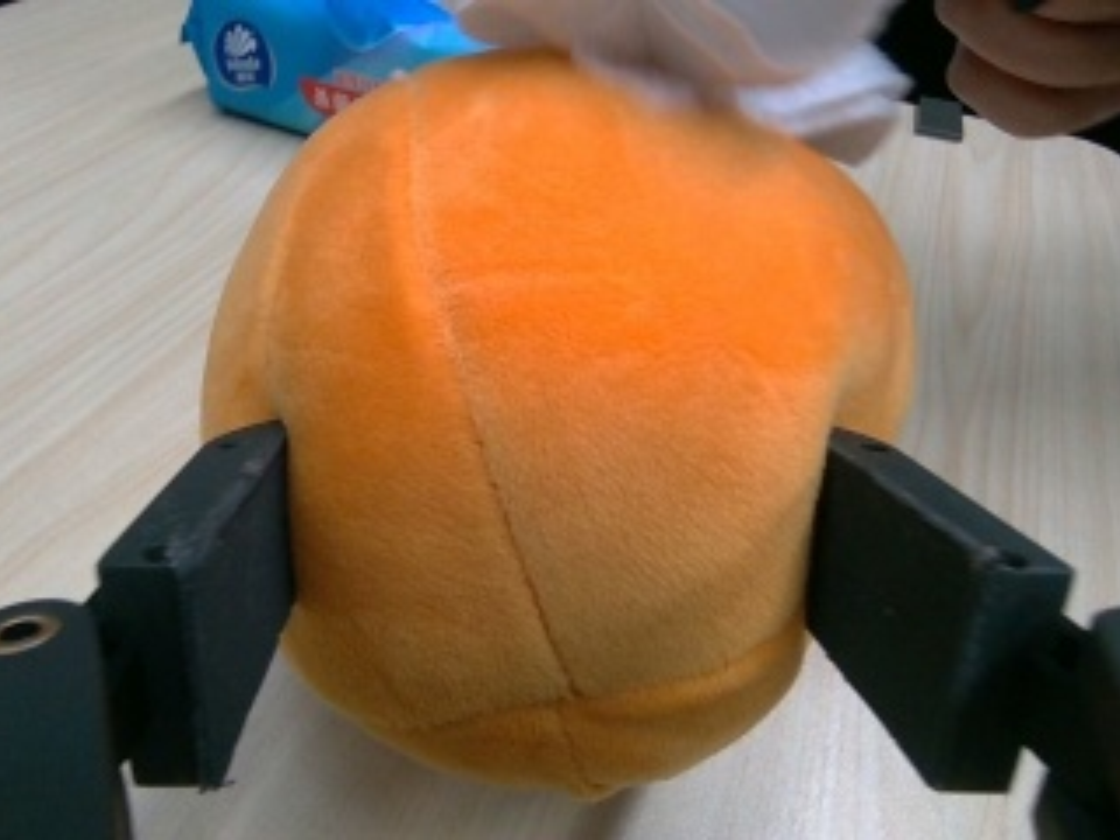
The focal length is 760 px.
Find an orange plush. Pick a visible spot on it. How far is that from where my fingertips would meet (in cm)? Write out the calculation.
Where the fingertips would meet: at (537, 470), depth ≈ 11.4 cm
Orange plush: at (561, 323), depth ≈ 7.8 cm
Ahead = object depth − fingertip depth = 7.8 − 11.4 = -3.6 cm
Right of the fingertips ≈ 0.0 cm
Down from the fingertips ≈ -1.7 cm
Total distance = √(ahead² + right² + down²) = √((-3.6)² + 0.0² + (-1.7)²) = 4.0 cm
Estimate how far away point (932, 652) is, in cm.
7.1
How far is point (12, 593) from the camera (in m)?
0.171
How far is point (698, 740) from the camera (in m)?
0.084
